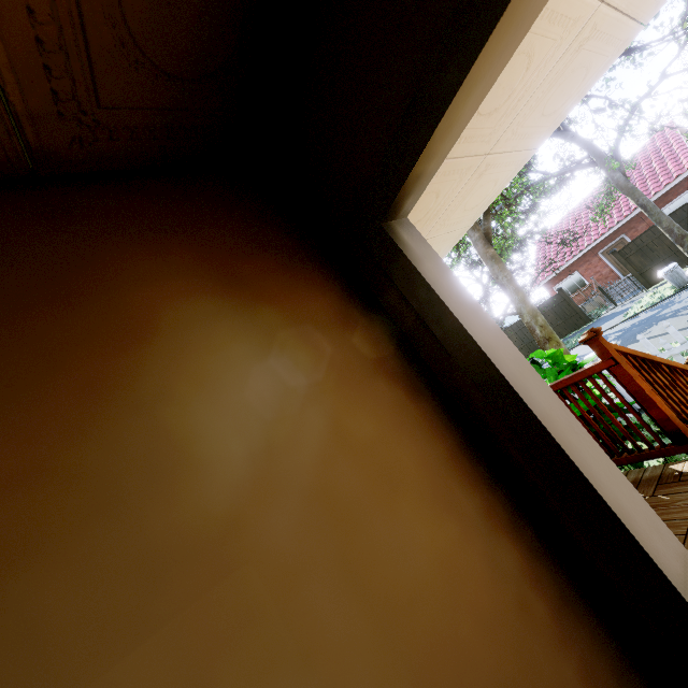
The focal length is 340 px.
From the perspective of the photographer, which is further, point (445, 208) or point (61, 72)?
point (445, 208)

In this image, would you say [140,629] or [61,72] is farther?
[61,72]

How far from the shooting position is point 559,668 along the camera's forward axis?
977 millimetres

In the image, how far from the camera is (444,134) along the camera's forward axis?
40.3 inches

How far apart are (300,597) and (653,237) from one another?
72.7 feet

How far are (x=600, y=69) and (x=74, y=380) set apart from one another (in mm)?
4080

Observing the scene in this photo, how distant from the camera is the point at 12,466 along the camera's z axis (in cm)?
76

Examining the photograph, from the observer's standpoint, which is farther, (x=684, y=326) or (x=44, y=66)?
(x=684, y=326)

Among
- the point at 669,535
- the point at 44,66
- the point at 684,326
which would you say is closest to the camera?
the point at 44,66

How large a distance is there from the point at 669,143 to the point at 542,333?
21.3m

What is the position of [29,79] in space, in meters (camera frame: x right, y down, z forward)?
(-0.85, -0.71, 0.93)

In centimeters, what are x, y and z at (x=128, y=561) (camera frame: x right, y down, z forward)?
(-47, 48, 75)

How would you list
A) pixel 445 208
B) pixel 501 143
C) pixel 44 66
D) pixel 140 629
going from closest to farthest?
pixel 140 629
pixel 44 66
pixel 501 143
pixel 445 208

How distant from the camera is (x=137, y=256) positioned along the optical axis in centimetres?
112

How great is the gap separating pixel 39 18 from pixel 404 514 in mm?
1620

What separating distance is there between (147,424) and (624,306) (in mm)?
22393

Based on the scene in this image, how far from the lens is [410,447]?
1146 mm

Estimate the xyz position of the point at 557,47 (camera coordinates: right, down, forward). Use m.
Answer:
(1.36, -1.89, 2.20)

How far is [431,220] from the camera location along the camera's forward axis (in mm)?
3363

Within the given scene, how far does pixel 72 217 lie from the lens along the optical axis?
3.63 feet

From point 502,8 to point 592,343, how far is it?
2602 mm

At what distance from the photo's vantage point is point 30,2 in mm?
820

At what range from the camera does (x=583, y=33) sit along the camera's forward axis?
224 centimetres
